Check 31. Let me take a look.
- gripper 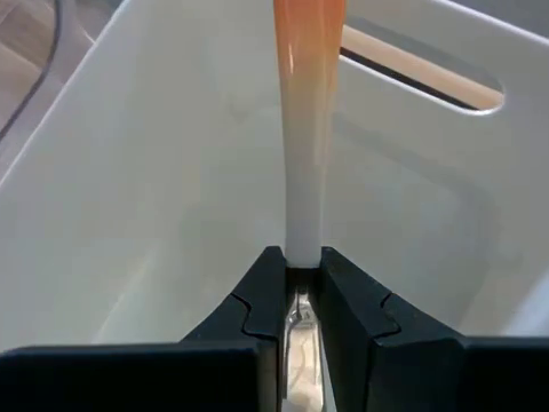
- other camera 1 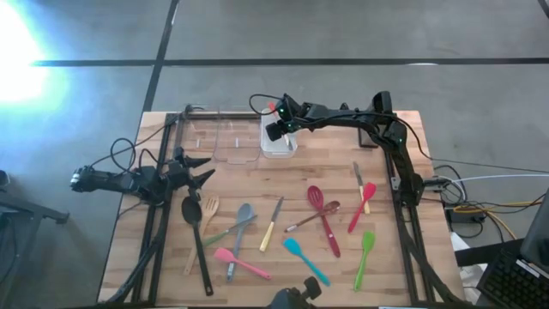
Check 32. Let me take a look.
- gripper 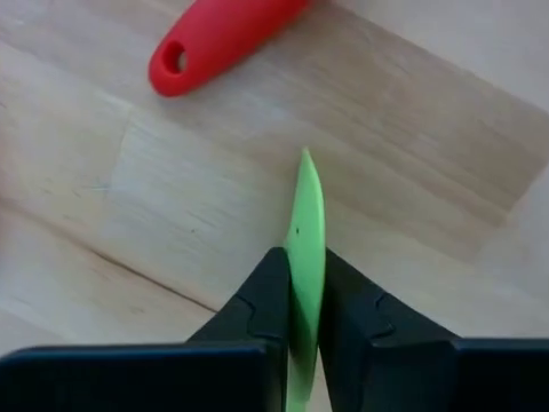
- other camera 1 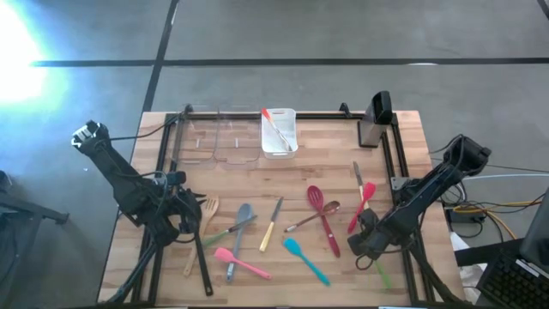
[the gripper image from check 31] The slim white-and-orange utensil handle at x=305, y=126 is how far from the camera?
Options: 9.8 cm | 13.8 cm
9.8 cm
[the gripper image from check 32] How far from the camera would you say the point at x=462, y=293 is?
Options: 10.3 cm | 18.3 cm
10.3 cm
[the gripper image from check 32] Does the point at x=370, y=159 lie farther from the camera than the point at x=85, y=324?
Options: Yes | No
No
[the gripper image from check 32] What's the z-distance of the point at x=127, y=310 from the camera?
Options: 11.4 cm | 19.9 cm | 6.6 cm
11.4 cm
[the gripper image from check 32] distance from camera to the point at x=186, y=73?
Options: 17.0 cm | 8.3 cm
8.3 cm
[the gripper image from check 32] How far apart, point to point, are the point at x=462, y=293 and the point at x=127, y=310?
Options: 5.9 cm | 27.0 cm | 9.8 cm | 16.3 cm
9.8 cm
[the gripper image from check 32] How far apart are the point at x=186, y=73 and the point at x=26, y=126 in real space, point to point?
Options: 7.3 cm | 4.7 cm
4.7 cm
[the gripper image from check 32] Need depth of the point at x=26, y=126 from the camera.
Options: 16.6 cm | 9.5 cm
9.5 cm
